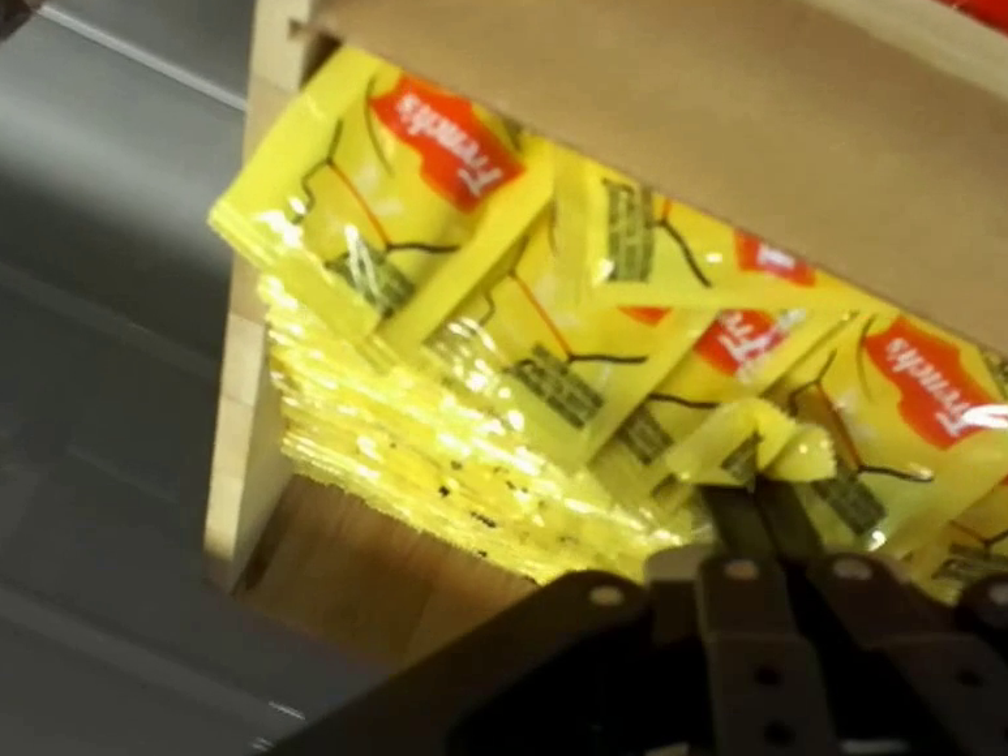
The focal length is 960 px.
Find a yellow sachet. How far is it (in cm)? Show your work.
Pixel: (935, 412)
Edges: (843, 333), (977, 499)
Size in the image = √((977 - 843)² + (499 - 333)²) = 213 px
Actual size ≈ 3.6 cm
Depth = focal length × actual size / size in the image = 960 × 3.6 / 213 = 16.2 cm
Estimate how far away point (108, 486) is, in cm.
35.7
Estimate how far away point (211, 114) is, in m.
0.382
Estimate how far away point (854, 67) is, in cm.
14.9
